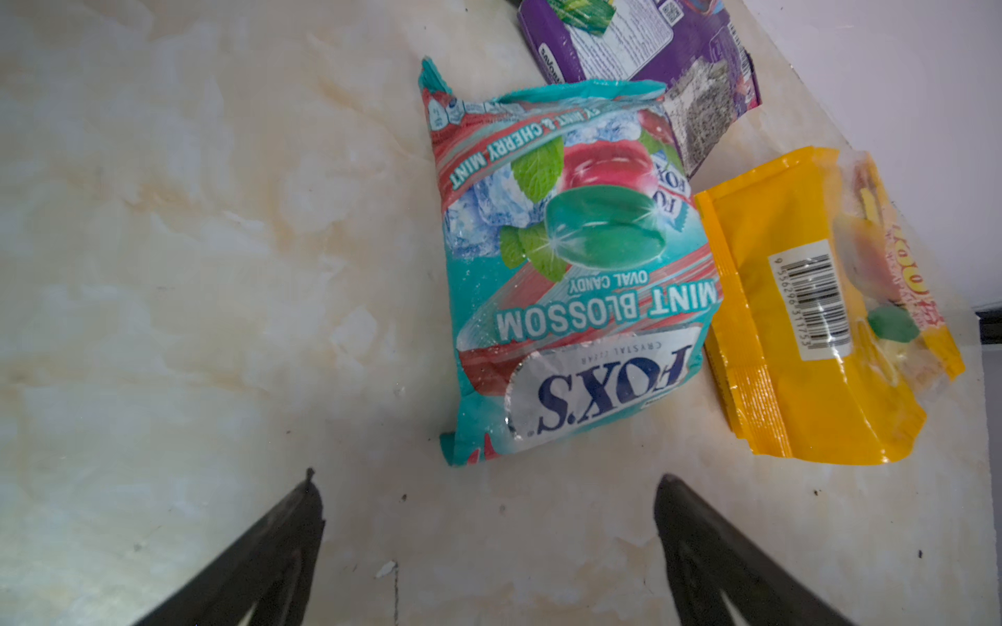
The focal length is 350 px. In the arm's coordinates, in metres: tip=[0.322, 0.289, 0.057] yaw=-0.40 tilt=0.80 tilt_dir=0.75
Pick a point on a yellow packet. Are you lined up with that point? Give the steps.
Yellow packet: pixel (802, 335)
Going straight down, the gripper lands at: (435, 465)
Gap right in the image ≈ 0.155 m
Gap up in the image ≈ 0.048 m
Image right, in the arm's axes = (cos(yaw), sin(yaw)) = (cos(-0.40), sin(-0.40)) = (0.921, -0.389)
Image up, in the arm's axes = (-sin(yaw), cos(yaw)) = (0.389, 0.921)
Move = gap right × image right + gap up × image up = 0.155 × (0.921, -0.389) + 0.048 × (0.389, 0.921) = (0.161, -0.016) m
Goal = tip + move = (0.322, 0.289) + (0.161, -0.016) = (0.483, 0.273) m
Distance to move = √(0.161² + (-0.016)²) = 0.162 m
Lined up (within 0.02 m)? 0.162 ≥ 0.02, so no
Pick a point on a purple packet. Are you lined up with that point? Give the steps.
Purple packet: pixel (650, 43)
Going straight down, the gripper lands at: (435, 465)
Gap right in the image ≈ 0.104 m
Gap up in the image ≈ 0.197 m
Image right, in the arm's axes = (cos(yaw), sin(yaw)) = (cos(-0.40), sin(-0.40)) = (0.921, -0.389)
Image up, in the arm's axes = (-sin(yaw), cos(yaw)) = (0.389, 0.921)
Move = gap right × image right + gap up × image up = 0.104 × (0.921, -0.389) + 0.197 × (0.389, 0.921) = (0.172, 0.141) m
Goal = tip + move = (0.322, 0.289) + (0.172, 0.141) = (0.494, 0.430) m
Distance to move = √(0.172² + 0.141²) = 0.222 m
Lined up (within 0.02 m)? 0.222 ≥ 0.02, so no
